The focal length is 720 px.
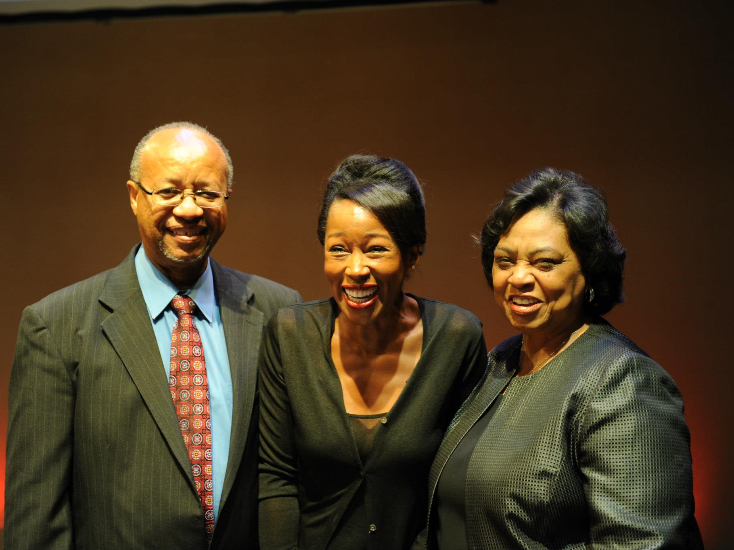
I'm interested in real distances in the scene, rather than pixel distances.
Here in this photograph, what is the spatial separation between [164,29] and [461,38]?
1672 millimetres

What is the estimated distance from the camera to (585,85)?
12.8 ft

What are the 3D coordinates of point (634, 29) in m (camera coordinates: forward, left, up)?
(3.84, -1.42, 1.30)

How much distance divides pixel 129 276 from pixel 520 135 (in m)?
2.45

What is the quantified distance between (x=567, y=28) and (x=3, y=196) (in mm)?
3332

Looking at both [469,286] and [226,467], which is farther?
[469,286]

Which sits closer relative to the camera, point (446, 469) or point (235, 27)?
point (446, 469)

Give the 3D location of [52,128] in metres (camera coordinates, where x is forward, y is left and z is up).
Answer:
(4.17, 1.82, 0.85)

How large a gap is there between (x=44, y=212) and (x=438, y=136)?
2.32m

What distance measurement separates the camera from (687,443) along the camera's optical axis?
1601 mm

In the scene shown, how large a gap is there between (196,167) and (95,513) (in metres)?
1.07

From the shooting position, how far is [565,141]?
3945 mm

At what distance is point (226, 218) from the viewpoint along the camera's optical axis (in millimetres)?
2322

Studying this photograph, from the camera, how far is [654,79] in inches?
152

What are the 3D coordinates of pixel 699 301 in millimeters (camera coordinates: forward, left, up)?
(3934, -1808, -142)

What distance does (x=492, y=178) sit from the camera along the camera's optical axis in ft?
13.1

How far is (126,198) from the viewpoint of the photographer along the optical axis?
165 inches

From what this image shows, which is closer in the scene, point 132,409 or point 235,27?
point 132,409

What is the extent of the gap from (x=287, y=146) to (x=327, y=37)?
0.64 meters

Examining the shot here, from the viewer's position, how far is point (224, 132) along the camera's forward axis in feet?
13.5

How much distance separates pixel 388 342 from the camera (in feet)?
7.18
